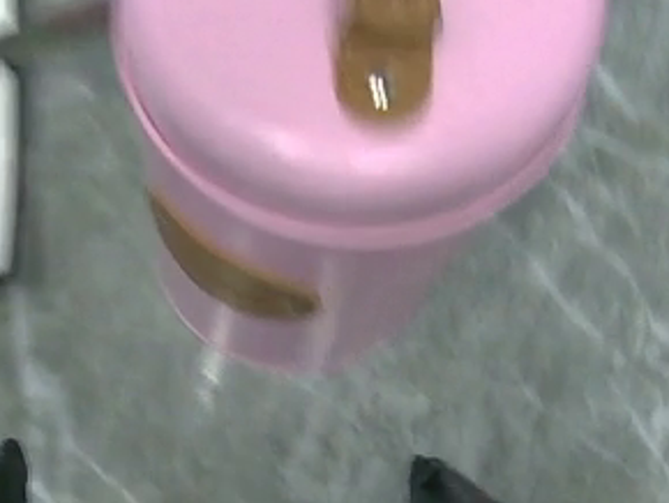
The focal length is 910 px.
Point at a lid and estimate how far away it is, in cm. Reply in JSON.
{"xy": [236, 12], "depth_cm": 18.6}
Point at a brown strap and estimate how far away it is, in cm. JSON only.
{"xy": [388, 26], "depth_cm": 17.3}
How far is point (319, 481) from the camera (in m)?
0.327
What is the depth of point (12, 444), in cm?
29.1
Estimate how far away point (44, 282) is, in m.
0.339
